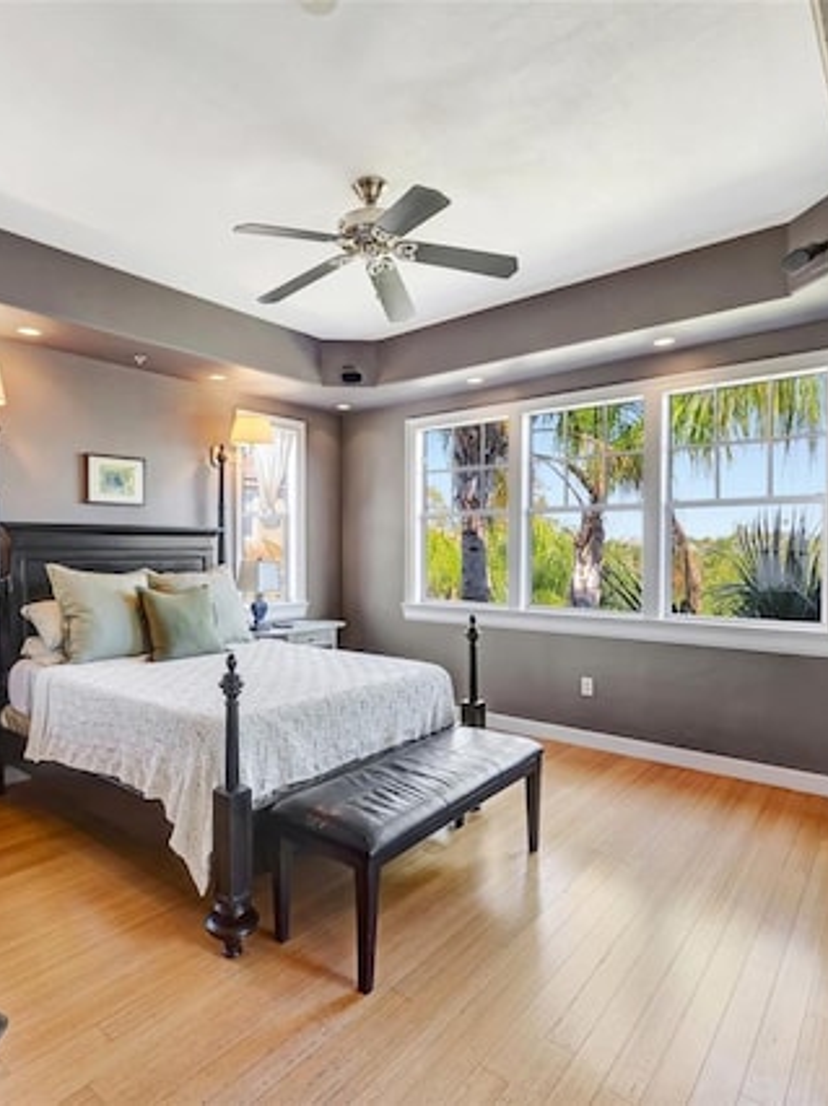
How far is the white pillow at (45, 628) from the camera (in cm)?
376.1
